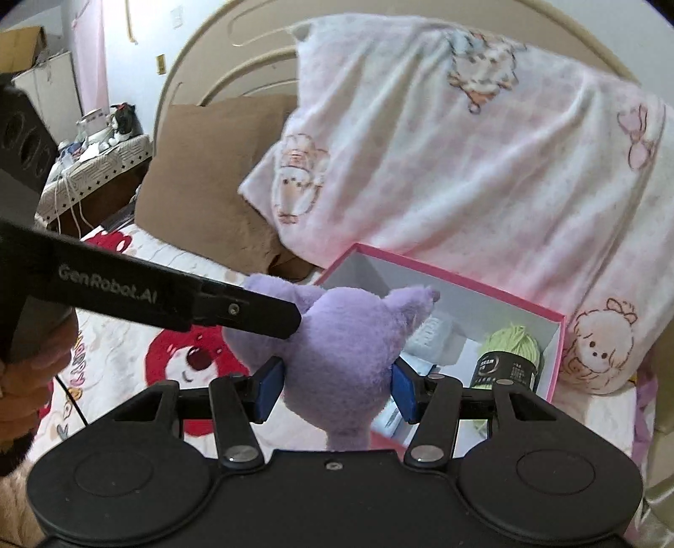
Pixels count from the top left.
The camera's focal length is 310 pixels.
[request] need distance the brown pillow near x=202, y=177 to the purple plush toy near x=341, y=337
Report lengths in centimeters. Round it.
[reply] It's about 58 centimeters.
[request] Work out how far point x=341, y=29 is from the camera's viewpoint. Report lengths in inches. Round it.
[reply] 12 inches from the camera.
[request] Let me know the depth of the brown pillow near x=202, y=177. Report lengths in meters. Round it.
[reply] It's about 0.57 meters away.
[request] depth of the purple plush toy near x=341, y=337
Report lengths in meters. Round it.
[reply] Around 0.13 meters.
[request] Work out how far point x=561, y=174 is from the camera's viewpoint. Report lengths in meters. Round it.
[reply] It's 0.25 meters away.
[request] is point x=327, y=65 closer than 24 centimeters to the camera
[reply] Nope.
